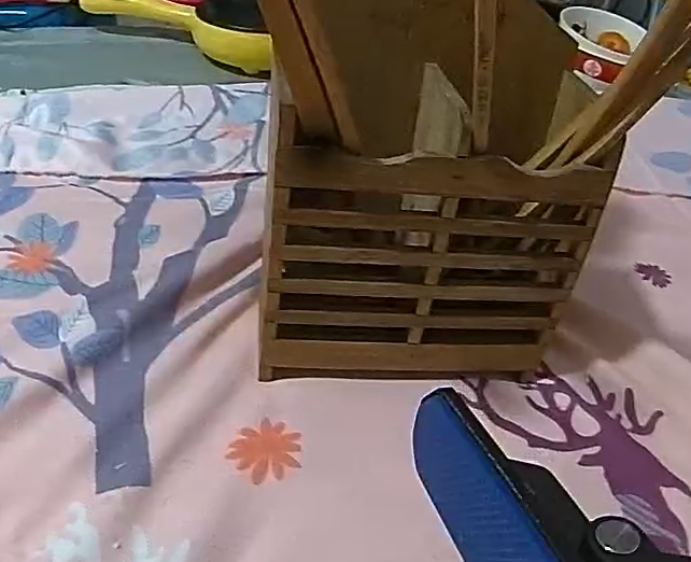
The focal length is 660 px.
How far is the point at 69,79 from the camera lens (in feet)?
1.804

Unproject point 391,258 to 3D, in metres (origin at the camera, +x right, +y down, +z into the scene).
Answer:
(0.019, -0.009, 0.271)

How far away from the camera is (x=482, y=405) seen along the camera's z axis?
309 mm

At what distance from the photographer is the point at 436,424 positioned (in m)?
0.118

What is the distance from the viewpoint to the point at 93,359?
0.932 feet

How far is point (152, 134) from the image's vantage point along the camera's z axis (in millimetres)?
454

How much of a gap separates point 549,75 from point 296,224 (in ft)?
0.469

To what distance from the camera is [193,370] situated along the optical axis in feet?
0.967

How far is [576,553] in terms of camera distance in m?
0.080

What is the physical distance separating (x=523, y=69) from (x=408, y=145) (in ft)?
0.217

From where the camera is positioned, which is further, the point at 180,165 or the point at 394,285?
the point at 180,165

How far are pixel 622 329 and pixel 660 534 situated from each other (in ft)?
0.413

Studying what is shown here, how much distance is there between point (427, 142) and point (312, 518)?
159 millimetres

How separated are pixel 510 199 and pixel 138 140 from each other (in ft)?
0.943

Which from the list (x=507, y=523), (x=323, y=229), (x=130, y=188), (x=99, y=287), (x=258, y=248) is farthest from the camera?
(x=130, y=188)

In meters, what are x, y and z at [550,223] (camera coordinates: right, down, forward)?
(0.089, -0.022, 0.274)

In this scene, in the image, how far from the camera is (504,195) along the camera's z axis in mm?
260

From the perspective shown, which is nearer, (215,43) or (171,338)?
(171,338)

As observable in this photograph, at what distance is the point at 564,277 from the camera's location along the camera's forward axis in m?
0.293

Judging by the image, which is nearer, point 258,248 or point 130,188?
point 258,248

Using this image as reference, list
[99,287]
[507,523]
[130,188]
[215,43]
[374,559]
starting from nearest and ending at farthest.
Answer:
[507,523]
[374,559]
[99,287]
[130,188]
[215,43]

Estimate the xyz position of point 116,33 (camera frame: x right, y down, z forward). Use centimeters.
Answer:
(-24.0, -26.9, 65.1)

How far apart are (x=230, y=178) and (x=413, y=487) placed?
0.239 m
